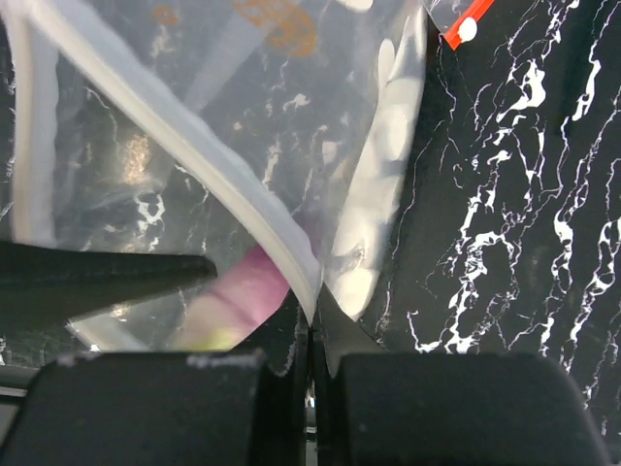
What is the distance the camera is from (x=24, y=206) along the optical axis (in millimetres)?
313

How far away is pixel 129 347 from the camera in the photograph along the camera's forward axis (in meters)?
0.351

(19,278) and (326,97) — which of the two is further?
(326,97)

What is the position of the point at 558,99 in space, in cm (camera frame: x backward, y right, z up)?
(-33.8, 21.9, 12.4)

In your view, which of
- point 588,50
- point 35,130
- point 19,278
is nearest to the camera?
point 19,278

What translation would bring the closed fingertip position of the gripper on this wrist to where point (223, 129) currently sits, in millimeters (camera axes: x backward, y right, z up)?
(-165, -73, 108)

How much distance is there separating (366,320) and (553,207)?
0.694ft

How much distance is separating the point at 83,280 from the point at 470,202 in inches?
13.05

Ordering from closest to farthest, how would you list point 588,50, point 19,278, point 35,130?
1. point 19,278
2. point 35,130
3. point 588,50

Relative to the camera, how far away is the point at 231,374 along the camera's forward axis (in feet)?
0.107

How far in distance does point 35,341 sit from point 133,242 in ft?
0.437

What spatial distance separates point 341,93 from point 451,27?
3.76 inches

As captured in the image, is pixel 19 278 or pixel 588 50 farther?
pixel 588 50

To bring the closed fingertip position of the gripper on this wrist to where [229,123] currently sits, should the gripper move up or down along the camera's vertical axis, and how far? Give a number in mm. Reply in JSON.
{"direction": "up", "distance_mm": 113}

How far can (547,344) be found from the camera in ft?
1.321

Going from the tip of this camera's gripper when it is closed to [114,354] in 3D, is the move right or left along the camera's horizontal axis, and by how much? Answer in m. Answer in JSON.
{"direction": "left", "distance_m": 0.016}

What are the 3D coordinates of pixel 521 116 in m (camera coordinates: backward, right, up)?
(-0.338, 0.186, 0.108)

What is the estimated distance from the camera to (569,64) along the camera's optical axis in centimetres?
33.1

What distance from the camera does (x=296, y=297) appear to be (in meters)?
0.119

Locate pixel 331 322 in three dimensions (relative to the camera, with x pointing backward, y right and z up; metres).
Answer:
(-0.098, 0.004, -0.022)

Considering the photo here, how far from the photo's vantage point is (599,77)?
0.336m

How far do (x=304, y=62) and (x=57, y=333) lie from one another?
1.065 ft

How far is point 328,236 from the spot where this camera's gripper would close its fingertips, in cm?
19.7

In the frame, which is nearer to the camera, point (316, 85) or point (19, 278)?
point (19, 278)

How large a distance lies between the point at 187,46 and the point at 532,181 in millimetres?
325

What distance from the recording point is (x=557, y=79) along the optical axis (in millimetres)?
333

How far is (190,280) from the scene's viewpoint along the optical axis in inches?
4.65
